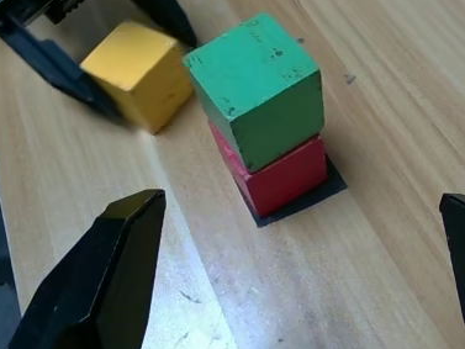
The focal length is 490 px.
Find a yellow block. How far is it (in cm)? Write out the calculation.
Pixel: (136, 62)
Endpoints: (108, 36), (179, 107)
Span in the image = √((179 − 108)² + (107 − 36)²) = 100 px
True span ≈ 5.6 cm
Depth = focal length × true span / span in the image = 490 × 5.6 / 100 = 27.4 cm
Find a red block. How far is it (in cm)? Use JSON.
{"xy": [270, 188], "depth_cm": 23.3}
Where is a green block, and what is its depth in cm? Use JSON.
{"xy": [257, 79], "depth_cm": 19.1}
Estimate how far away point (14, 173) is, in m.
0.292
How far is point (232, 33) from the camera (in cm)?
20.6
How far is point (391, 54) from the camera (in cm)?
28.7
